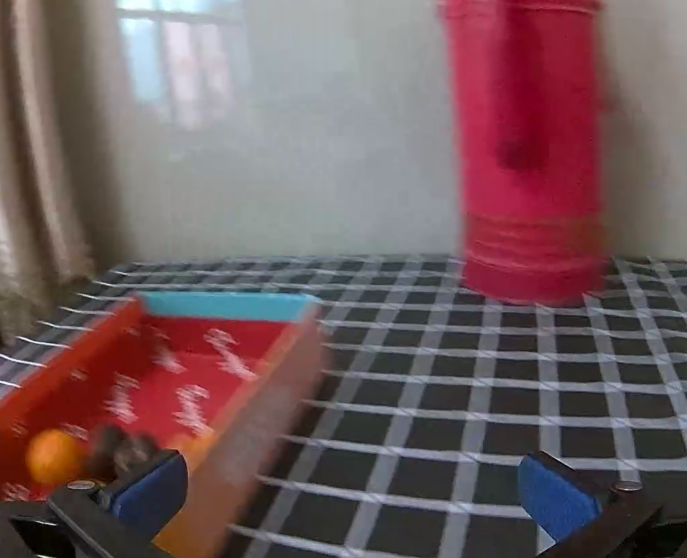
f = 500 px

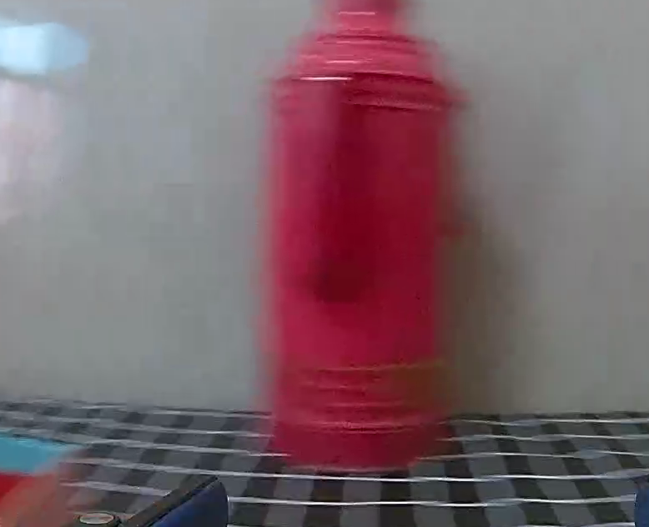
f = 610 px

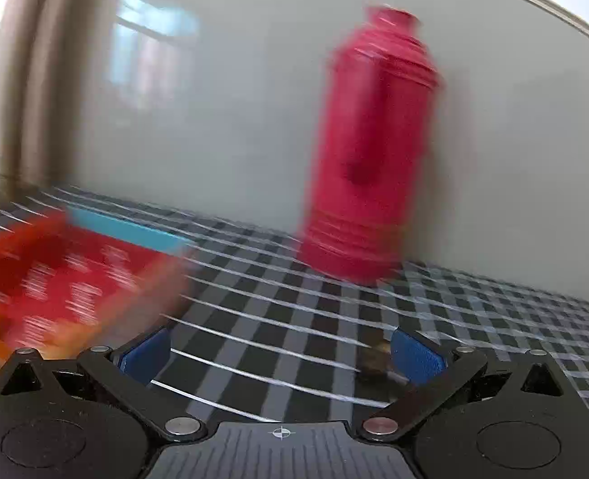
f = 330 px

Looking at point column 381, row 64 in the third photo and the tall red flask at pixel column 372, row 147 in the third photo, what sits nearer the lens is point column 381, row 64 in the third photo.
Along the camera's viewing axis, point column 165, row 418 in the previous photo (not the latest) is 20.1 inches out.
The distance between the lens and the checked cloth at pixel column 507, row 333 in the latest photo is 13.4 inches.
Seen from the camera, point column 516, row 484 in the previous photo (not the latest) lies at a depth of 15.1 inches.
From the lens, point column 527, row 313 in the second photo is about 21.6 inches away.
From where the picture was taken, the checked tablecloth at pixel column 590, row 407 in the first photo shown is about 11.0 inches away.
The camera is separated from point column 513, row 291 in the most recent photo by 18.4 inches.
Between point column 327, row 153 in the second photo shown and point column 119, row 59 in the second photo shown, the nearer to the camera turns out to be point column 327, row 153 in the second photo shown.
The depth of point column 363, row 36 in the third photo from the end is 20.5 inches.
